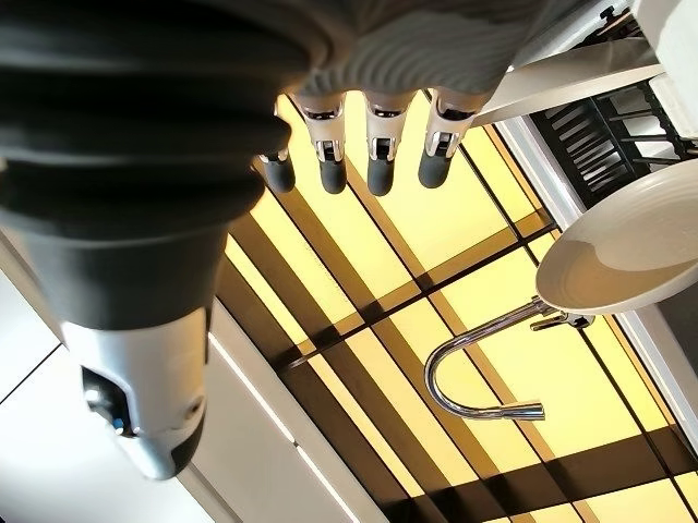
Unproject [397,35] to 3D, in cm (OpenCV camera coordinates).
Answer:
(1.3, -4.8, 6.9)

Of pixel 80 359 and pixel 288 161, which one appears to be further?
pixel 288 161

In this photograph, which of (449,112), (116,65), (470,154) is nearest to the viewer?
(116,65)

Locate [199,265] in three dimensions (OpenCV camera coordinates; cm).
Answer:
(-2.4, -0.3, 6.1)

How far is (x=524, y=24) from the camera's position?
0.070 meters

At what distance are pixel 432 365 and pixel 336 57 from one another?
25.08 inches

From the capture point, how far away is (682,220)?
287mm

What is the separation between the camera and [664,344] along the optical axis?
0.498 meters

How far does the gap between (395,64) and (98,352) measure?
0.085m

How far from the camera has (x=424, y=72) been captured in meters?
0.084

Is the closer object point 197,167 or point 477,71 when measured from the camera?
point 197,167

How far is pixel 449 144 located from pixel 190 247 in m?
0.124

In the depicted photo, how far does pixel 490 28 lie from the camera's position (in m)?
0.070

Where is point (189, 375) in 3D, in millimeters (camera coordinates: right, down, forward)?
(-29, 19, 71)

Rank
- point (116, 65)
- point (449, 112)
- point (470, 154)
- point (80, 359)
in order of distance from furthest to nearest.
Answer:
point (470, 154)
point (449, 112)
point (80, 359)
point (116, 65)

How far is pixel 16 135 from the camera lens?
0.144 feet

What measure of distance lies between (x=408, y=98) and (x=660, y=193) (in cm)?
33.4

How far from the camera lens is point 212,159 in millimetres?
52

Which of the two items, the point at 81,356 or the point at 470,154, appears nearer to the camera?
the point at 81,356

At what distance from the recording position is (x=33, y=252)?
5.2 cm

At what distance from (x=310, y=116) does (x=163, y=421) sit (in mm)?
109

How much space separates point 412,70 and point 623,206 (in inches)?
14.54

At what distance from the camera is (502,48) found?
0.078m
